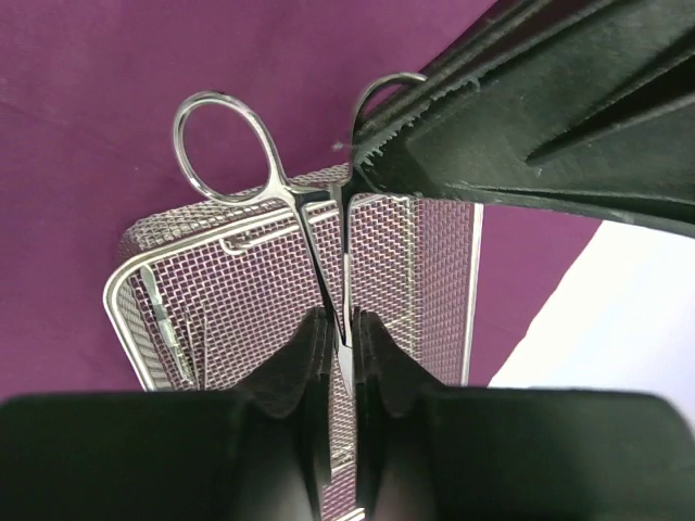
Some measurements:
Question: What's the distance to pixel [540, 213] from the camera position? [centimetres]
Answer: 45.4 centimetres.

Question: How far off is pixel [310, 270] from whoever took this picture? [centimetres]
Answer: 34.3 centimetres.

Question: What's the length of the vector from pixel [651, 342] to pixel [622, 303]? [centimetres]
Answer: 6.6 centimetres.

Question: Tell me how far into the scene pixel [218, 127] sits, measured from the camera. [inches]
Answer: 10.4 inches.

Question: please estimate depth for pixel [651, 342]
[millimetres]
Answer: 576 millimetres.

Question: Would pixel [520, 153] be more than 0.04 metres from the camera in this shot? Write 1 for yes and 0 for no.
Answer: 1

